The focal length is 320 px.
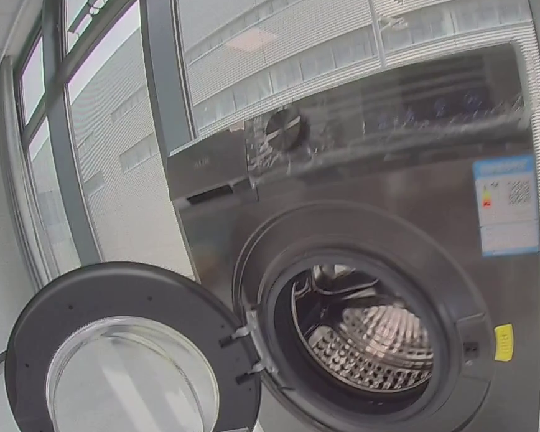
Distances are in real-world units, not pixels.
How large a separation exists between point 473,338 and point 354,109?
0.327 meters

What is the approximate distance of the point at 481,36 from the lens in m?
0.754

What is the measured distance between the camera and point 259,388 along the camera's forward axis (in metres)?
0.565

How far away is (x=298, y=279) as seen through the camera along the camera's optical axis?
1.662 feet

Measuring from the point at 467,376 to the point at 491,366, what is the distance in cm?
4.0

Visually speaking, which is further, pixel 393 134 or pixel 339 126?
pixel 339 126

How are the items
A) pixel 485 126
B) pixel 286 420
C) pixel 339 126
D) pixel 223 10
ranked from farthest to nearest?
pixel 223 10
pixel 286 420
pixel 339 126
pixel 485 126

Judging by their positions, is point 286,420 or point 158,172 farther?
point 158,172

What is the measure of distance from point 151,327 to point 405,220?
42.4cm

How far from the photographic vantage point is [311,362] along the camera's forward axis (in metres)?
0.591

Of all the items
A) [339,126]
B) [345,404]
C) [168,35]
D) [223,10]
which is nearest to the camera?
[339,126]

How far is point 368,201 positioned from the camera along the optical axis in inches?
15.21

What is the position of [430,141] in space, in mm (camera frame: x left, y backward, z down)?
(-167, -321, -87)

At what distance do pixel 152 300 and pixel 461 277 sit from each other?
18.19 inches

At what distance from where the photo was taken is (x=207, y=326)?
21.39 inches

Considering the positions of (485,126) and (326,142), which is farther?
(326,142)

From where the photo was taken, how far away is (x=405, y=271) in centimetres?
37.7

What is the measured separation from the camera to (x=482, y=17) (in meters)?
0.742

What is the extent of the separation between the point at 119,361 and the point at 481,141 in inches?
23.15

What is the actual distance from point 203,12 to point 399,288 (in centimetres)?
153.4

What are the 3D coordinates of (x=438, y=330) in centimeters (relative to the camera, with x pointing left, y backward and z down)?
(-21.4, -36.4, 15.0)

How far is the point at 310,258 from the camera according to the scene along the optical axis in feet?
1.523

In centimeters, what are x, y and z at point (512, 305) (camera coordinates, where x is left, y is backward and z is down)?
(-27.6, -29.2, 10.0)
